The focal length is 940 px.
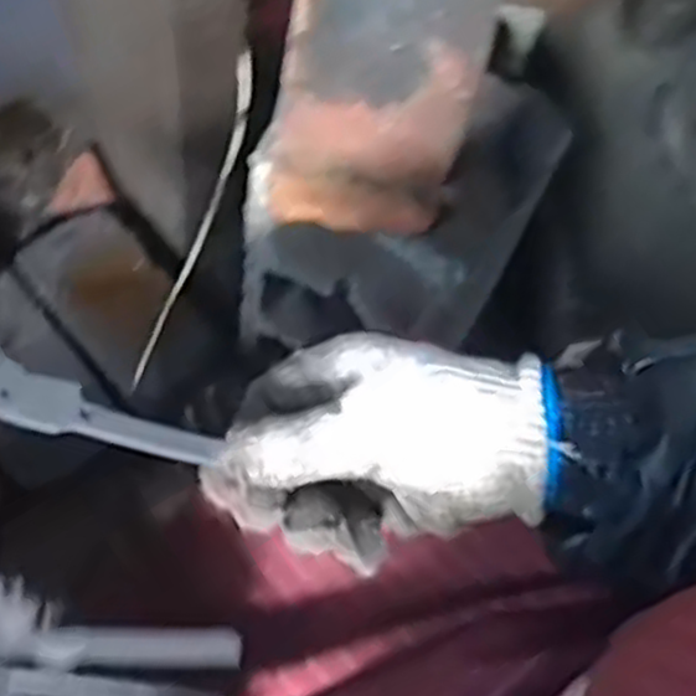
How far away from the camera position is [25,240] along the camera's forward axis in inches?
38.93

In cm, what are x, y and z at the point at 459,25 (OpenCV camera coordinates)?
(7.6, -21.8, 62.3)

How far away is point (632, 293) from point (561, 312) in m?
0.12

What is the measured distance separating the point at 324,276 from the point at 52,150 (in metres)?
0.50

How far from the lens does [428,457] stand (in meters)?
0.37

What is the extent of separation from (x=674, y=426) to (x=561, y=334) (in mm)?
541

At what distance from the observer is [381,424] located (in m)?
0.36

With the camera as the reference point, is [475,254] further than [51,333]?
No

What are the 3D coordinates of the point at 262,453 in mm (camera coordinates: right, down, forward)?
(-33, 40, 362)

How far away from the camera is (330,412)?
14.38 inches

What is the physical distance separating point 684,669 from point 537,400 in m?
0.12

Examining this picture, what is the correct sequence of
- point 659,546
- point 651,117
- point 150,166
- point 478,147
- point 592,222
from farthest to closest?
point 150,166 → point 592,222 → point 651,117 → point 478,147 → point 659,546

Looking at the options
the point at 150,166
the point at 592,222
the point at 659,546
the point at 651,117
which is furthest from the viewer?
the point at 150,166

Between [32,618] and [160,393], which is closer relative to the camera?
[32,618]

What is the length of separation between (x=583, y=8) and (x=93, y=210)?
1.824 feet

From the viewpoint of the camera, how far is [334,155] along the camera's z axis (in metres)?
0.58

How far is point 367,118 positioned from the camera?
21.46 inches

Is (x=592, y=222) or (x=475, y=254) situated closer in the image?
(x=475, y=254)

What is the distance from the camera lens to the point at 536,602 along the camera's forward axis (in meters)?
0.43

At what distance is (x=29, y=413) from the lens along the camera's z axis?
36.5 cm

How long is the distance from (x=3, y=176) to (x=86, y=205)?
0.10 m

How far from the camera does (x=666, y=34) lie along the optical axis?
0.75 metres

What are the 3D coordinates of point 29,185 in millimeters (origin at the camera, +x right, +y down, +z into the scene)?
(-363, -185, 1041)
